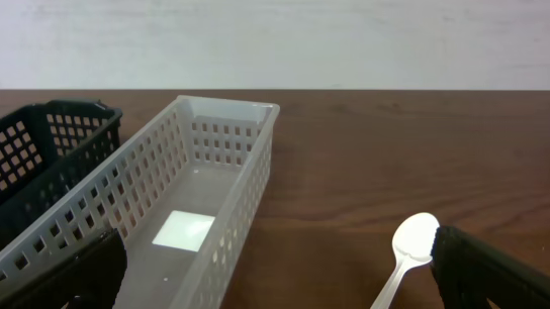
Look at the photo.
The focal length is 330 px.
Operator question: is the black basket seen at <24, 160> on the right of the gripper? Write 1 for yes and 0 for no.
0
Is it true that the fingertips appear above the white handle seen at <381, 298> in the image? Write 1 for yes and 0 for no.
1.
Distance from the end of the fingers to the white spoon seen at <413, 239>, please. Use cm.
Roughly 25.5 centimetres.
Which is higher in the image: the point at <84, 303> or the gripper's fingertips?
In the image, the gripper's fingertips appear higher than the point at <84, 303>.
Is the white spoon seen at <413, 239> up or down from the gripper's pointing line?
The gripper should go down.
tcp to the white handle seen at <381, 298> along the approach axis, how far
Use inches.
Close to 4.4 inches.
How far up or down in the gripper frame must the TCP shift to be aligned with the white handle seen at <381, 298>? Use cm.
Move 15.7 centimetres down.
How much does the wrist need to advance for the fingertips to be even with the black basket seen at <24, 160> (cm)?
24.4 centimetres in the pointing direction.
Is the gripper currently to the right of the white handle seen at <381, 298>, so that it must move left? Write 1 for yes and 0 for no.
0
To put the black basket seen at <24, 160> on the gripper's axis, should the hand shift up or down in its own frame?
The gripper should go down.
